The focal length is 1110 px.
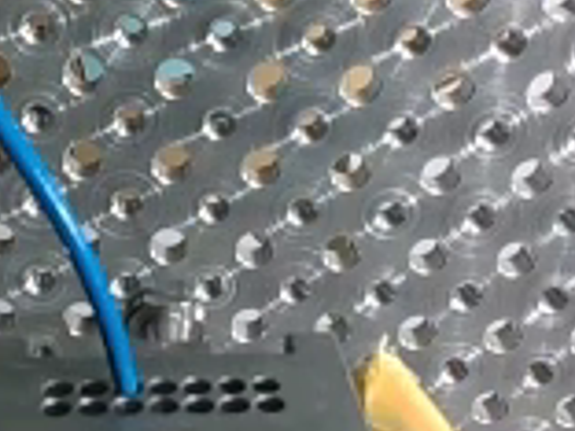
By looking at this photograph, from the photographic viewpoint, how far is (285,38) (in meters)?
0.240

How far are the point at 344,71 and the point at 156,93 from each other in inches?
1.62

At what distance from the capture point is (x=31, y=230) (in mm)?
251

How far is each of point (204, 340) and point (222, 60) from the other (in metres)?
0.070

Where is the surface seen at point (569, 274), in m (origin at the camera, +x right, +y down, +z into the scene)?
(0.065, 0.014, 0.269)

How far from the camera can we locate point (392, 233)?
26.1 centimetres

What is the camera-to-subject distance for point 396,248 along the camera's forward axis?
0.262m

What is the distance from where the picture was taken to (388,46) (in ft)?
0.797

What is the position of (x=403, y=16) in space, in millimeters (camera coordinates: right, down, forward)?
(24, -42, 241)

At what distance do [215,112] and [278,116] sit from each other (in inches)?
0.55

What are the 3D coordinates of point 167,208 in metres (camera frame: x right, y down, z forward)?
(-0.027, -0.002, 0.252)

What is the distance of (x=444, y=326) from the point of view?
271mm

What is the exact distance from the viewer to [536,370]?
28.1cm

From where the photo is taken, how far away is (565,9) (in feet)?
0.801

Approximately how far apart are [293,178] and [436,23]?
0.046 metres

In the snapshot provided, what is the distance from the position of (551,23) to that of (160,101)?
8.5cm

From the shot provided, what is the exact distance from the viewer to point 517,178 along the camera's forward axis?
260 millimetres

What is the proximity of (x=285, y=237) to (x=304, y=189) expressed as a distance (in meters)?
0.012
